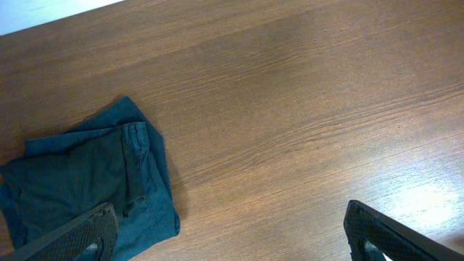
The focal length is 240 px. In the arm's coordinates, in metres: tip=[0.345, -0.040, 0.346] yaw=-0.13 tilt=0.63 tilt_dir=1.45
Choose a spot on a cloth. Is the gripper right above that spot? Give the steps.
Cloth: pixel (150, 224)
Spot straight below the gripper: (232, 181)
Error right in the picture ≈ -0.139 m
Error up in the picture ≈ -0.071 m
Picture right, in the arm's axes = (cos(yaw), sin(yaw)) = (cos(-0.13), sin(-0.13)) = (0.992, -0.130)
Picture up, in the arm's axes = (-sin(yaw), cos(yaw)) = (0.130, 0.992)
Move = error right * picture right + error up * picture up = -0.139 * (0.992, -0.130) + (-0.071) * (0.130, 0.992) = (-0.147, -0.052) m
New position = tip + move = (0.345, -0.040) + (-0.147, -0.052) = (0.198, -0.092) m
Distance to move = sqrt((-0.147)^2 + (-0.052)^2) = 0.156 m
Lined up (within 0.02 m)? 0.156 >= 0.02, so no
